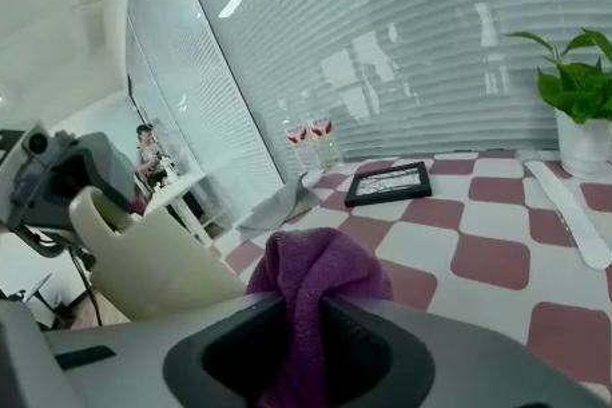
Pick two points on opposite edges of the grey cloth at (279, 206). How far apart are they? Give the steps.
Real size ≈ 19.3 cm
Edge pixels: (239, 231), (308, 190)
Size in pixels = √((308 − 239)² + (231 − 190)²) = 80 px
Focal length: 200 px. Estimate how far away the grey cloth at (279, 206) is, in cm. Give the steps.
Distance = focal length × real size / size in pixels = 200 × 19.3 / 80 = 48.2 cm
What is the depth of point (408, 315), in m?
0.067
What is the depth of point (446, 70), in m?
0.322
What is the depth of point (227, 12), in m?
0.557
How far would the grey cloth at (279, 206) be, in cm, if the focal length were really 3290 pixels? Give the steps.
Distance = focal length × real size / size in pixels = 3290 × 19.3 / 80 = 793.7 cm
